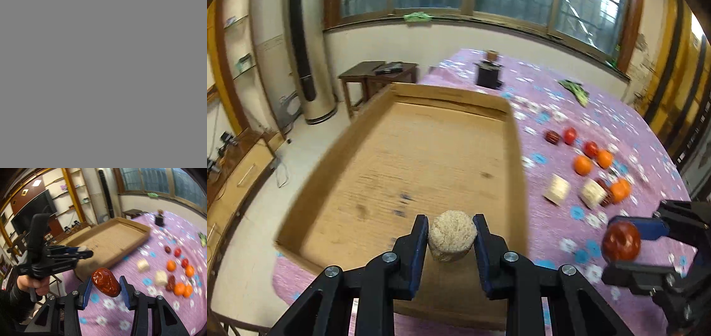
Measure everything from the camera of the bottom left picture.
What's the z-distance of the surface at (95, 292) from the camera?
=> 0.187 metres.
closer to camera: the purple cloth at (111, 310) or the wrinkled red date at (105, 282)?
=> The wrinkled red date.
Can you tell if the surface at (123, 258) is closer to the camera than the surface at (124, 313)? Reply YES or NO.
=> NO.
Camera distance of the surface at (81, 309)?
=> 0.062 metres.
the depth at the surface at (81, 200)?
=> 1.534 metres.
What's nearer the camera in this picture, the surface at (107, 283) or the surface at (89, 206)?
=> The surface at (107, 283).
From the surface at (81, 200), how far is the wrinkled red date at (105, 282)?
=> 2.103 metres.
